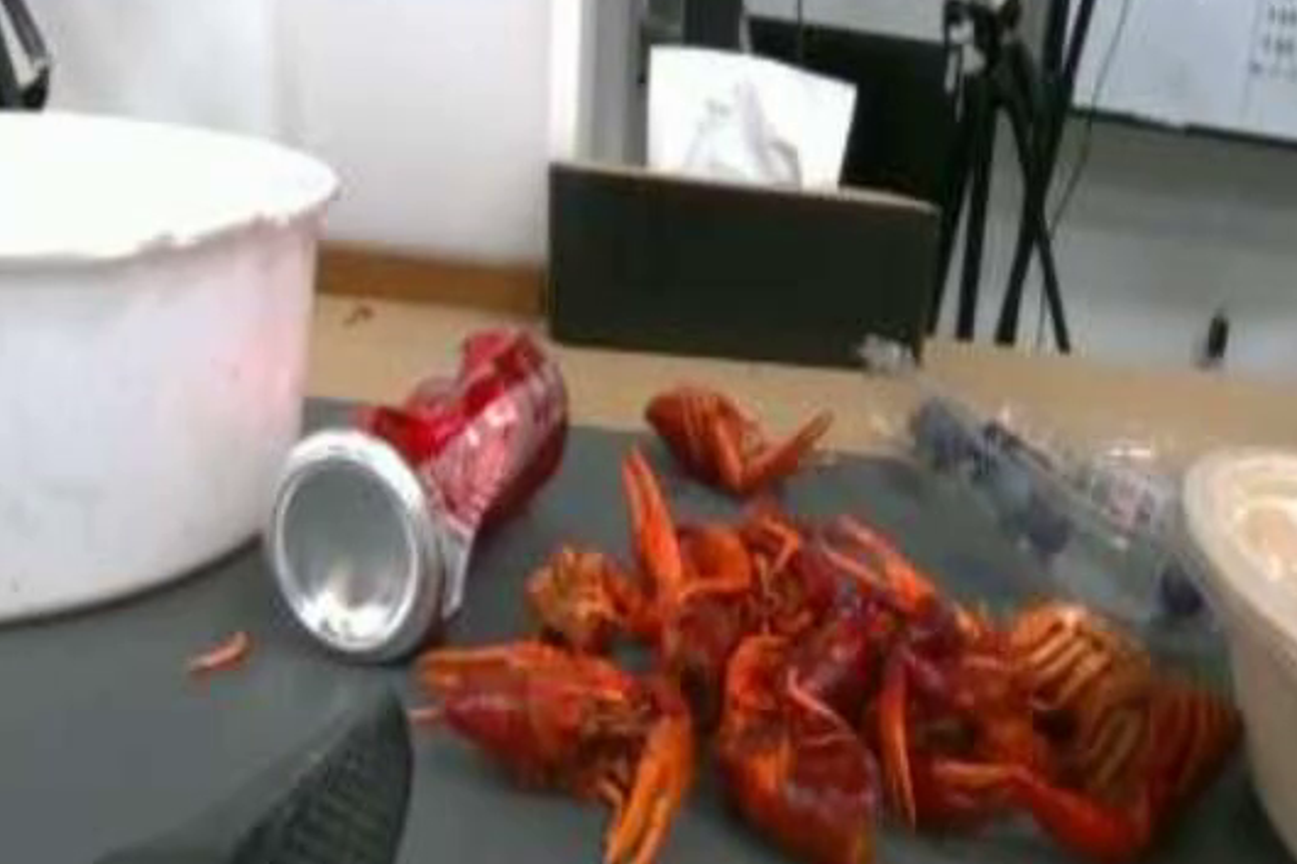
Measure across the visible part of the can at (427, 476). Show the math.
Physical size ≈ 13.0 cm
Opposite edges: (292, 612), (548, 355)
Size in pixels = sqrt((548 - 292)^2 + (612 - 355)^2) = 363 px
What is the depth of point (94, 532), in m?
0.364
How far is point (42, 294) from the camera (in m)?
0.326
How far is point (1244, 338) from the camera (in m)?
2.892
